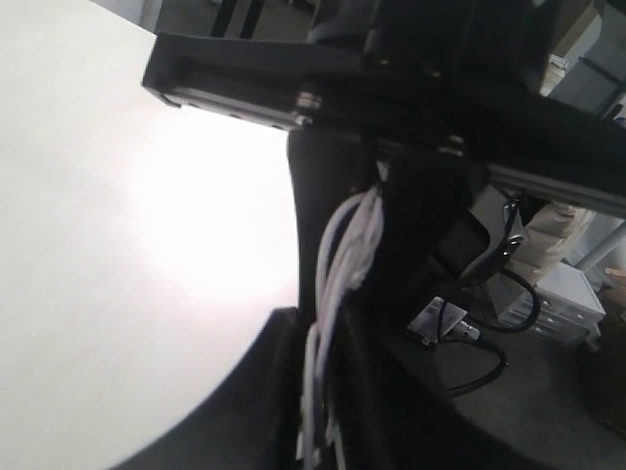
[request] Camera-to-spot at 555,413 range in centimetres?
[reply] 193.8 centimeters.
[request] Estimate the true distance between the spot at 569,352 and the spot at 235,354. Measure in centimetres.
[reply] 231.6 centimeters.
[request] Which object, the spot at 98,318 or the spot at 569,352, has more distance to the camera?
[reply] The spot at 569,352.
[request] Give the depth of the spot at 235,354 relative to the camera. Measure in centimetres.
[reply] 46.2 centimeters.
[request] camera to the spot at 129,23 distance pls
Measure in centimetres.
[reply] 89.2 centimeters.
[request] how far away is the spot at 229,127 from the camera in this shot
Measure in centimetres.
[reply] 77.2 centimeters.
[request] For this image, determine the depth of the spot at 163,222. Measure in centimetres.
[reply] 55.3 centimeters.
